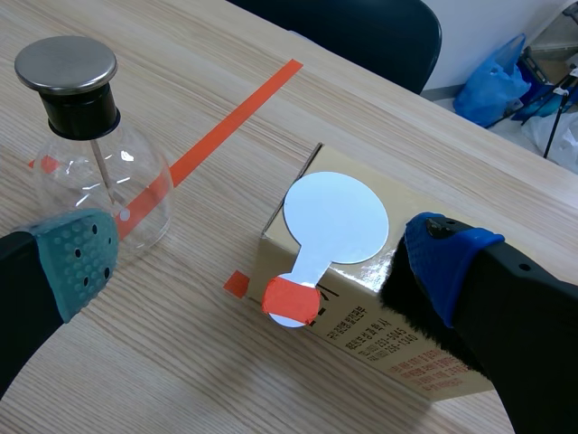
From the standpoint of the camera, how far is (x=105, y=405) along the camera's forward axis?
0.237 m

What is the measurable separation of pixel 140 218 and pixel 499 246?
243mm

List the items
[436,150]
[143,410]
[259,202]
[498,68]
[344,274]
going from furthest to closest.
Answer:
[498,68] → [436,150] → [259,202] → [143,410] → [344,274]

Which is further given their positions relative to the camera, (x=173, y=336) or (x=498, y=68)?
(x=498, y=68)

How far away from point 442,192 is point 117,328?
355 mm

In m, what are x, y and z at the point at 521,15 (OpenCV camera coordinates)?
(0.983, -0.860, 1.507)

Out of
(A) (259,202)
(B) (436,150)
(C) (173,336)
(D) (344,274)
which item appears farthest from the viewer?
(B) (436,150)

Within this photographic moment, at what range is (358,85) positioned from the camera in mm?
492

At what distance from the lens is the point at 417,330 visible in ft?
0.679

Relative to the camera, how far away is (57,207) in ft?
0.782

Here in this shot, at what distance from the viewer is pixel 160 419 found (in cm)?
23.9

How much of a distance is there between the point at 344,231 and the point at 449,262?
0.439 ft

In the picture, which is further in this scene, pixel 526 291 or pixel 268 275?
pixel 268 275

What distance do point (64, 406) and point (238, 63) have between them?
416mm

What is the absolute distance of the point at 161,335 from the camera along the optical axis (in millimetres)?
269

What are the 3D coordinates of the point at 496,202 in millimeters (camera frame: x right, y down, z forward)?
(239, -15, 415)

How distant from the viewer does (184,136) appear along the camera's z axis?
0.385 m

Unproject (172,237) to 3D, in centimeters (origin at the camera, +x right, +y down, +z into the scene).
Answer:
(-10.9, 2.0, 31.6)

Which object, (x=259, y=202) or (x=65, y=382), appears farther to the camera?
(x=259, y=202)

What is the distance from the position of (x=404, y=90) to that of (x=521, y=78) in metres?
1.558

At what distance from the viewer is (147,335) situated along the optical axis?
0.267 metres

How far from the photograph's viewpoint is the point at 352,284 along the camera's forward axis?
0.209 metres

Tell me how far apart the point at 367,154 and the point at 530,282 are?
364 mm
